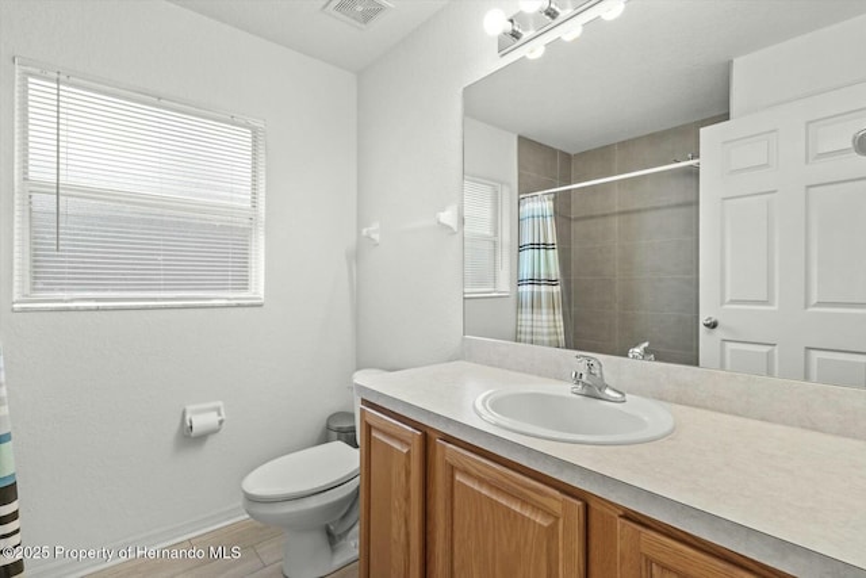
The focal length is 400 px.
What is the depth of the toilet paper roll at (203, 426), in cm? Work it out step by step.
Edge pixels: (188, 427), (223, 420)
True size ≈ 17.1 cm
Size in the image = √((223 − 188)² + (427 − 420)²) = 36 px
Distance = focal length × true size / size in the image = 400 × 17.1 / 36 = 190.0 cm
